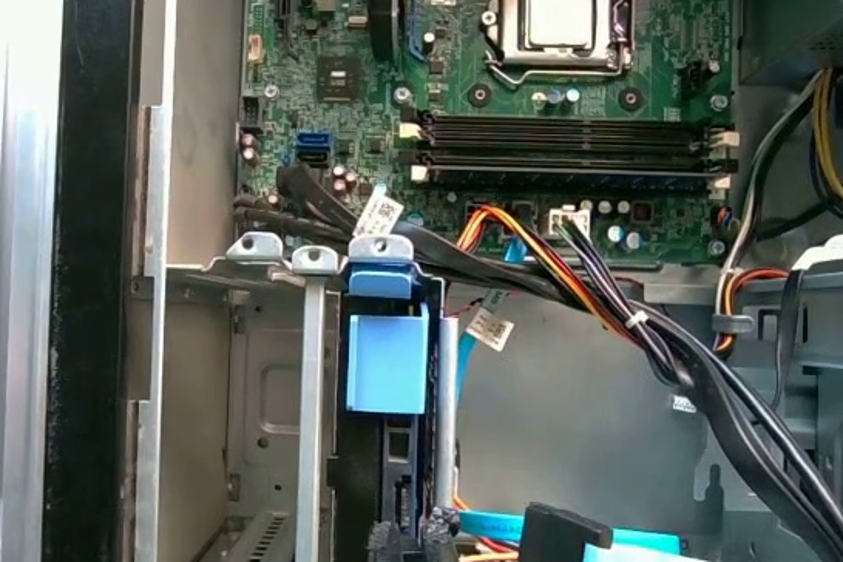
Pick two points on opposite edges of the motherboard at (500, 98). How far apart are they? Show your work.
Real span: about 24.1 cm
Edges: (243, 98), (731, 98)
Apparent span = 731 - 243 = 488 px
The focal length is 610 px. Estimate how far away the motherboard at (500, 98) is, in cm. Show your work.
Distance from the camera = focal length * real span / apparent span = 610 * 24.1 / 488 = 30.1 cm
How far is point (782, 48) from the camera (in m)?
0.278
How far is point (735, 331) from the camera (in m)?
0.269
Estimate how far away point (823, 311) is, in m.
0.228
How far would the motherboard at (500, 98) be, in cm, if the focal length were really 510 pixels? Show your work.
Distance from the camera = focal length * real span / apparent span = 510 * 24.1 / 488 = 25.2 cm
